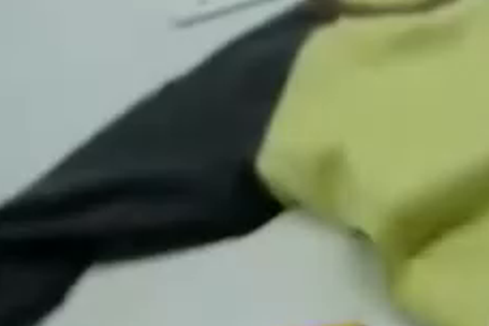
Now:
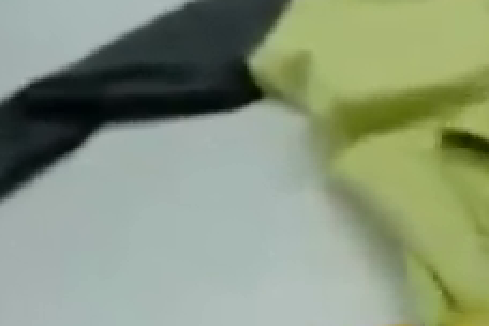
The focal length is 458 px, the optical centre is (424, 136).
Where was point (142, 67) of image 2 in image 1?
[126, 182]
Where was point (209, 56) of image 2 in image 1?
[205, 159]
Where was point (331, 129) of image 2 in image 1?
[381, 244]
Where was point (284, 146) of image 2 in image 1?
[323, 277]
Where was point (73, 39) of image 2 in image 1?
[40, 142]
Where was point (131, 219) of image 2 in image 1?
out of view
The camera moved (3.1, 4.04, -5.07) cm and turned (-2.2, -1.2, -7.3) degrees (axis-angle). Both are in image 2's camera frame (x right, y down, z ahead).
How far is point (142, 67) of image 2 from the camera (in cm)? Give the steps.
In image 1: (126, 182)
Lens distortion: too large to triangulate
Estimated depth ~ 25.2 cm
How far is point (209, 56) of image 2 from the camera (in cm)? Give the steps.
In image 1: (205, 159)
Lens distortion: too large to triangulate
Estimated depth ~ 27.0 cm
